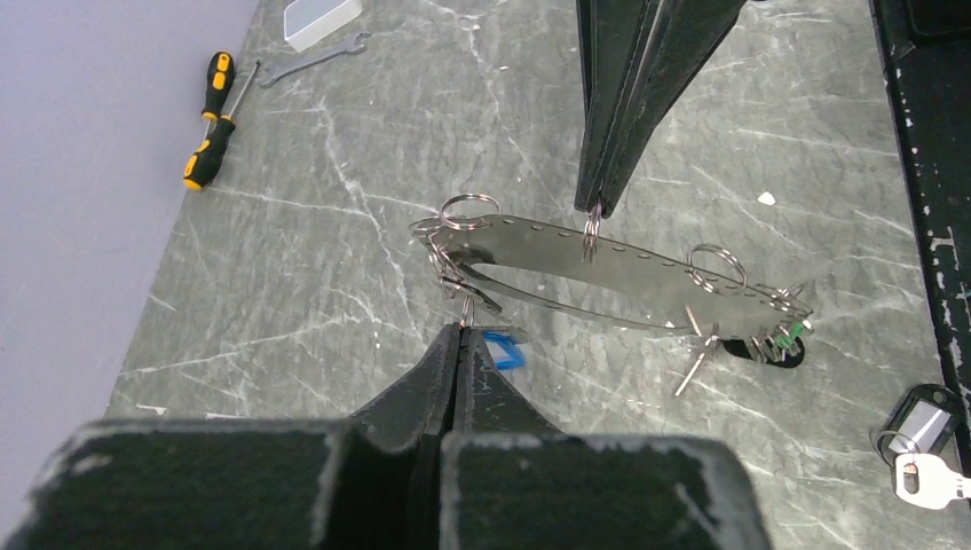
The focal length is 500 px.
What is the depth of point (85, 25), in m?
0.531
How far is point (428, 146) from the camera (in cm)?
47.0
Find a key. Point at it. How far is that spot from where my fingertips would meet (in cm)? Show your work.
Where the fingertips would meet: at (463, 336), depth ≈ 14.9 cm
Key: at (929, 484), depth ≈ 23.9 cm
Ahead = object depth - fingertip depth = 23.9 - 14.9 = 9.0 cm
Right of the fingertips ≈ 22.3 cm
Down from the fingertips ≈ 8.3 cm
Distance = sqrt(ahead^2 + right^2 + down^2) = sqrt(9.0^2 + 22.3^2 + 8.3^2) = 25.4 cm
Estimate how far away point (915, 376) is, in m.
0.258
